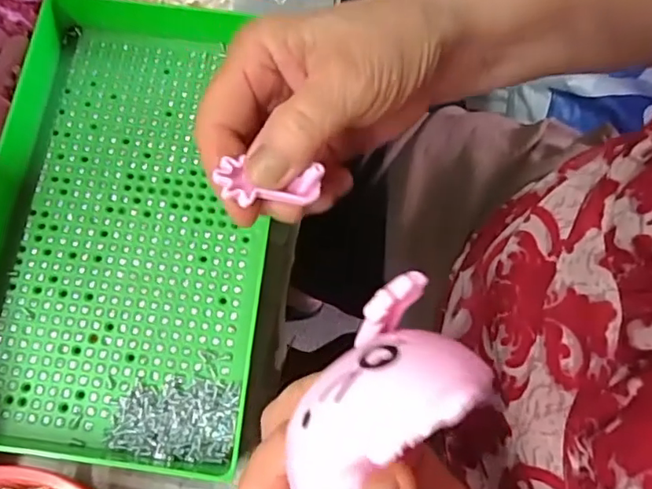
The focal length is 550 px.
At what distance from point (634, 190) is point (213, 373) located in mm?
214

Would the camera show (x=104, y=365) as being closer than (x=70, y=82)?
Yes

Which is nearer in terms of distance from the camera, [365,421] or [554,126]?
[365,421]

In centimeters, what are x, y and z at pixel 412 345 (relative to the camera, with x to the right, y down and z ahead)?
(2.1, 2.5, 13.8)

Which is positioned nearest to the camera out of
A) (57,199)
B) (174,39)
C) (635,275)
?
(635,275)

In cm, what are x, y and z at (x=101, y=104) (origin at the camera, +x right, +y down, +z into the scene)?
(-13.3, -8.3, 31.2)

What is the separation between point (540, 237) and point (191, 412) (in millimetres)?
212

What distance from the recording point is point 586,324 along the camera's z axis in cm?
27.1

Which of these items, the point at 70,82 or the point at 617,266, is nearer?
the point at 617,266

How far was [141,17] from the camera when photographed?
308mm

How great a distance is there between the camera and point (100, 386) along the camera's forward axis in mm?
271

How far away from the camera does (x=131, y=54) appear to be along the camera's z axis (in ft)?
1.06

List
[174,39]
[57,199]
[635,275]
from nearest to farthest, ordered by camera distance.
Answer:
[635,275]
[57,199]
[174,39]

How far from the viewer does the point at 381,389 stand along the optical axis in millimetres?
126

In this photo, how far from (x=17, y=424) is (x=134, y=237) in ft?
0.36

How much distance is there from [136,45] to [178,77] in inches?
1.39

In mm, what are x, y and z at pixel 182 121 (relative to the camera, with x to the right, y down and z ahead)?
(-84, -72, 313)

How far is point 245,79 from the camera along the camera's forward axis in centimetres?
20.5

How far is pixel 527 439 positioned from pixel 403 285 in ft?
0.55

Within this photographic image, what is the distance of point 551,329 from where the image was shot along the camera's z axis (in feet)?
0.92

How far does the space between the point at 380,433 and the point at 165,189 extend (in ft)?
0.72

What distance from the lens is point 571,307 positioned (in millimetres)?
276

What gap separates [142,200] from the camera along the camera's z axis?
0.977ft
